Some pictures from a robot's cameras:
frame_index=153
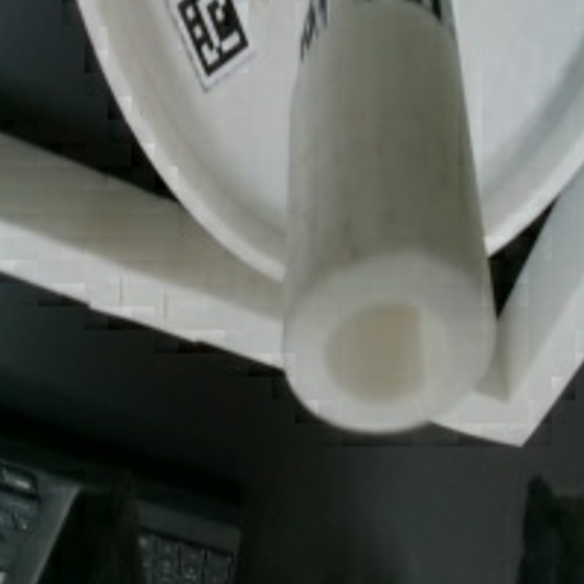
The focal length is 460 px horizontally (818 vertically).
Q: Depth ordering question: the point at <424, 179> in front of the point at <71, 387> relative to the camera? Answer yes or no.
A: yes
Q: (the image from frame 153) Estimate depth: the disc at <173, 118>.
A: About 19.1 cm from the camera.
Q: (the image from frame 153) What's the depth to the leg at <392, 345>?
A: Estimated at 10.6 cm.
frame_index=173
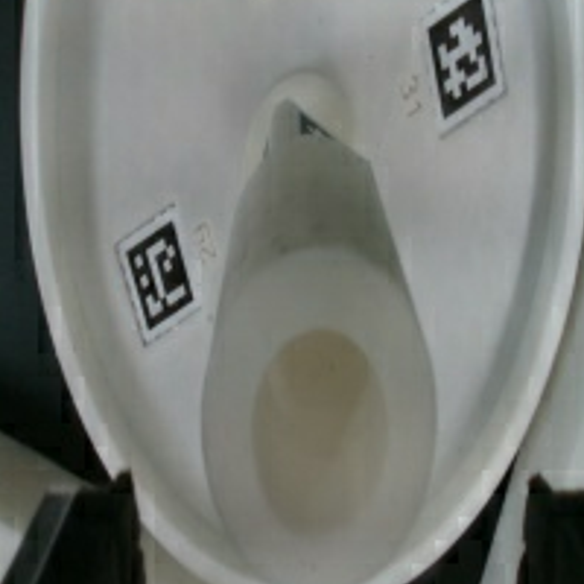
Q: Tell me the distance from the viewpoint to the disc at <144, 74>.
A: 17.0 cm.
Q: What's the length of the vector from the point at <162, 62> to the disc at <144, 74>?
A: That's roughly 0.7 cm.
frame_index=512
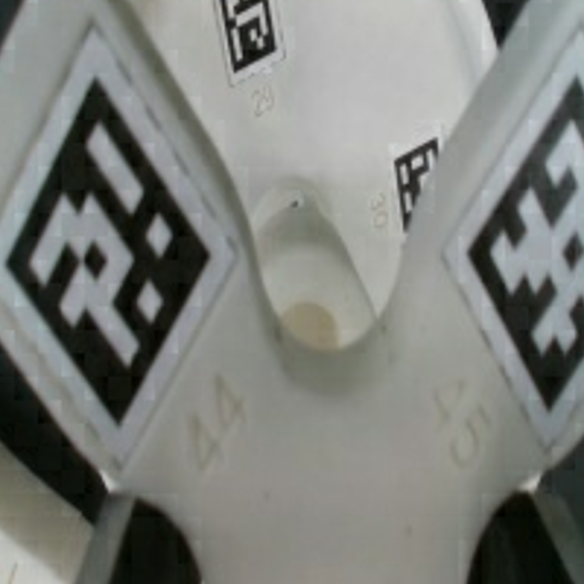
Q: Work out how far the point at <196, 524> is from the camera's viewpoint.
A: It's 7.2 cm away.
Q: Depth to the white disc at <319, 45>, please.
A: It's roughly 20.1 cm from the lens.
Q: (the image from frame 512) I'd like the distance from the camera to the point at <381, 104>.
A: 20.5 cm or so.
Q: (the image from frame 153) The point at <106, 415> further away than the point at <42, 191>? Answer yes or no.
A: yes
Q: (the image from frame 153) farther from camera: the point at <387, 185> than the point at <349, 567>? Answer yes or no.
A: no
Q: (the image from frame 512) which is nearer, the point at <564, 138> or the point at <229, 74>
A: Looks like the point at <564, 138>.
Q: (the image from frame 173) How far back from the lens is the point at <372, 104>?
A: 17.1 cm from the camera.
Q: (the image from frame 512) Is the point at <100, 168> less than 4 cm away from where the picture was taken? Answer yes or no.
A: no
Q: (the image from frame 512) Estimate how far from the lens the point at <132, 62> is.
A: Around 5.8 cm.
